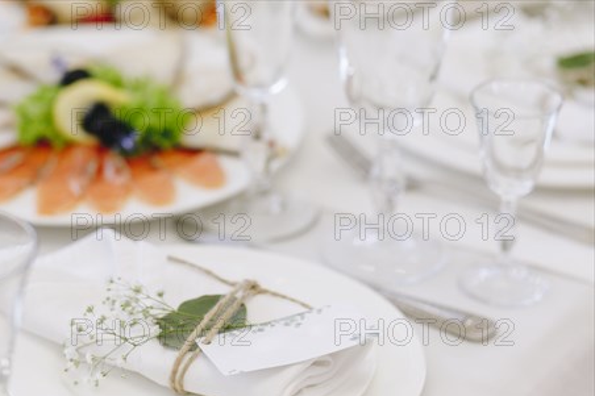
1. How long is it, the green salad garnish near (128,111) in centimeters? Return JSON.
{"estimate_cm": 12.5}
2. Please compare the salmon platter near (73,126) and the folded white napkin near (153,361) and say which is nearer to the camera. Return JSON.
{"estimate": "folded white napkin"}
3. Can u tell how long the wine glass near (511,176) is
(Unit: centimeters) Return JSON.
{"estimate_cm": 14.0}
4. Roughly how far is the folded white napkin near (153,361) from the salmon platter near (73,126) in the actual scene in centimeters? Return JSON.
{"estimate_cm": 33.6}
